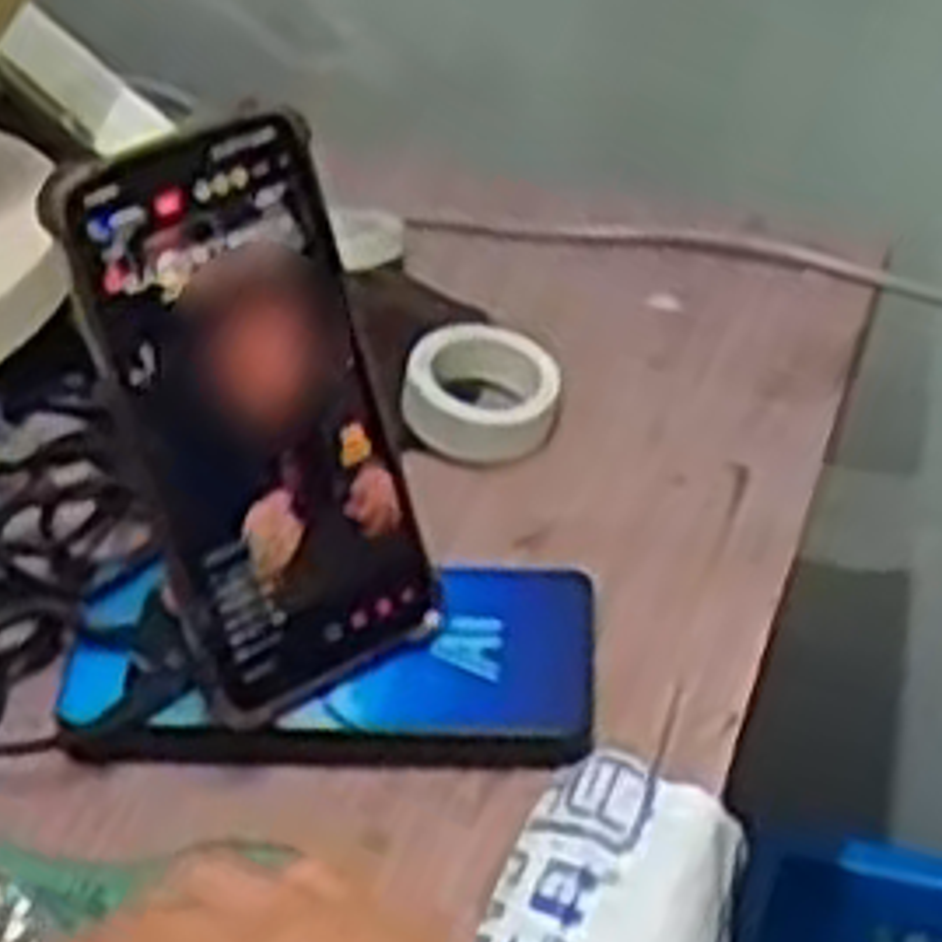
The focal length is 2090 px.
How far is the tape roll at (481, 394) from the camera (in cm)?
74.3
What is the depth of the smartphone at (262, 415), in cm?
59.6
